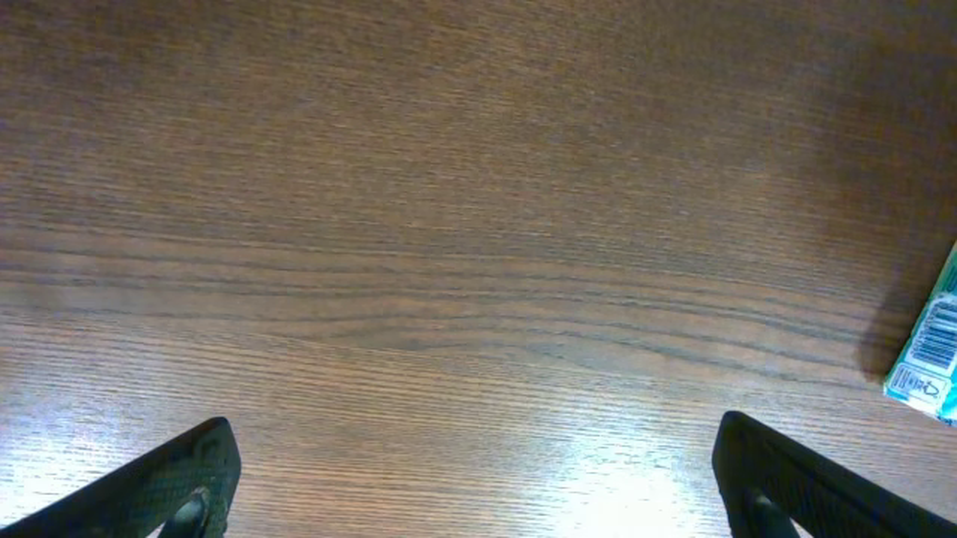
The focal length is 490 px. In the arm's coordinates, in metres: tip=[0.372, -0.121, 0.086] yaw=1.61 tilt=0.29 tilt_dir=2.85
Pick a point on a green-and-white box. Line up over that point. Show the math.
Green-and-white box: at (921, 378)
Spot straight below the gripper: (454, 313)
Offset right in the picture: about 0.195 m
Offset up in the picture: about -0.030 m
Picture right, in the arm's axes = (cos(yaw), sin(yaw)) = (cos(1.61), sin(1.61)) = (-0.039, 0.999)
Picture up, in the arm's axes = (-sin(yaw), cos(yaw)) = (-0.999, -0.039)
Move = offset right * picture right + offset up * picture up = 0.195 * (-0.039, 0.999) + (-0.030) * (-0.999, -0.039) = (0.022, 0.196) m
Target = tip + move = (0.372, -0.121) + (0.022, 0.196) = (0.394, 0.075) m
Length of the move = sqrt(0.022^2 + 0.196^2) = 0.197 m
Lined up already (within 0.02 m)? 0.197 >= 0.02, so no
